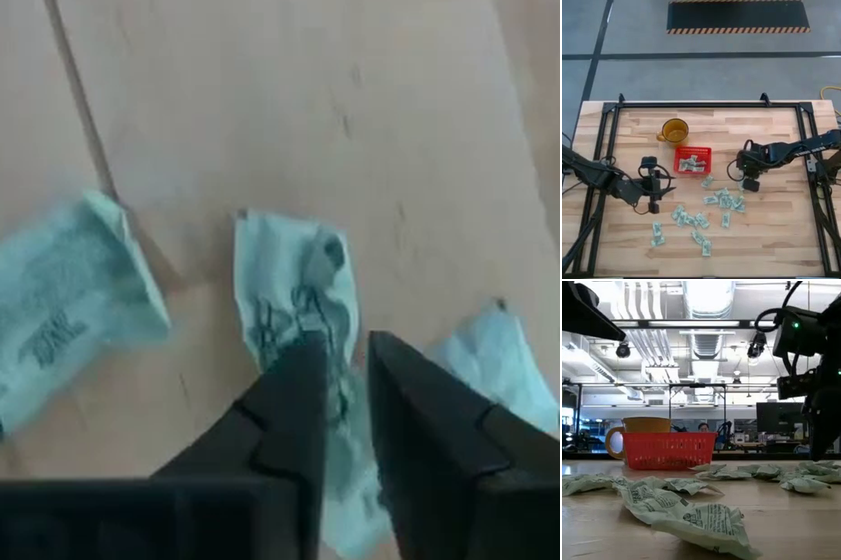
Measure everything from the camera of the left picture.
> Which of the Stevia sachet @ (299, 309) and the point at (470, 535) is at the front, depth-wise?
The point at (470, 535)
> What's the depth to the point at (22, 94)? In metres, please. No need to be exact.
0.12 m
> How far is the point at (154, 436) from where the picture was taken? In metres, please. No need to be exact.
0.12 m
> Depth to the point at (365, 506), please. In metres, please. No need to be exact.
0.12 m
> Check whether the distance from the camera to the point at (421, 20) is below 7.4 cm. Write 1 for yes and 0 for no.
0
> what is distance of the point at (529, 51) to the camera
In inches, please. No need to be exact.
5 in
